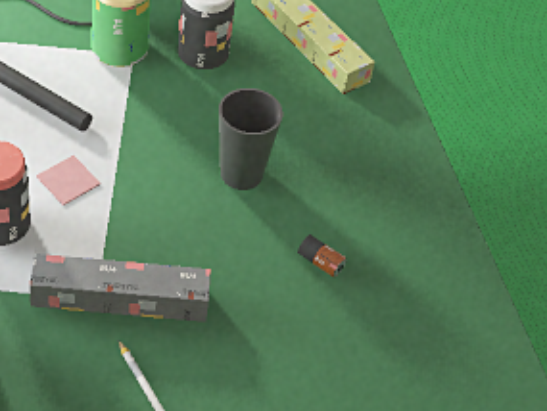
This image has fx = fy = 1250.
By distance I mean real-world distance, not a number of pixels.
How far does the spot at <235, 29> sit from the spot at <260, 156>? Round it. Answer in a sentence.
The straight-line distance between the spot at <260, 156> and the spot at <235, 29> is 0.3 meters.
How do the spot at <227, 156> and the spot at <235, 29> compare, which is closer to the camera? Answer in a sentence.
Between the spot at <227, 156> and the spot at <235, 29>, the one more in the foreground is the spot at <227, 156>.
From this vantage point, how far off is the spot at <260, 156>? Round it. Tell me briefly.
The depth at the spot at <260, 156> is 1.4 meters.
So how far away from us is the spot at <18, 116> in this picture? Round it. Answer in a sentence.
Relative to the camera, the spot at <18, 116> sits at a depth of 1.5 meters.
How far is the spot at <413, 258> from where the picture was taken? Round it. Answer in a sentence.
The photo places the spot at <413, 258> at a depth of 1.5 meters.
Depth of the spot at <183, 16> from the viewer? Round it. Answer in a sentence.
The z-distance from the camera to the spot at <183, 16> is 1.6 meters.
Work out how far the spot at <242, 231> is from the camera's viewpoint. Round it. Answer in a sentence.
As far as I can tell, the spot at <242, 231> is 1.5 meters from the camera.
